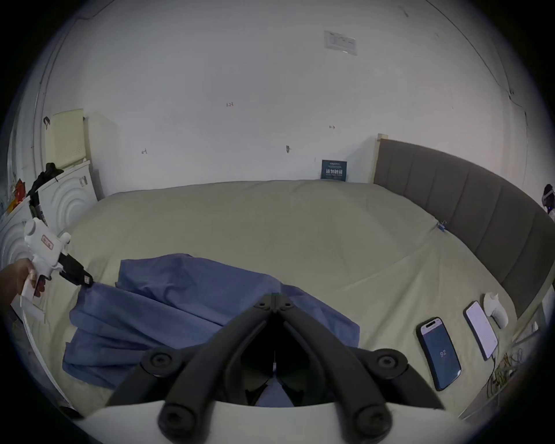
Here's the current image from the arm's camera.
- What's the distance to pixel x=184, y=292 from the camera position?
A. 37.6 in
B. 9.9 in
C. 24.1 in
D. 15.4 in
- B
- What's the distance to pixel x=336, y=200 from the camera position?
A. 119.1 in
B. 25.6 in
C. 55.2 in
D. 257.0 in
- B
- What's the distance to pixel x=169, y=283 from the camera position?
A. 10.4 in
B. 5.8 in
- A
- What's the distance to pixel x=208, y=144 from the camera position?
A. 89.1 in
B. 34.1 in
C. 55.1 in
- B
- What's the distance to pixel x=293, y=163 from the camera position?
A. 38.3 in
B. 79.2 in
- A
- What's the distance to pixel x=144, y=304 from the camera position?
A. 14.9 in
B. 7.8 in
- B
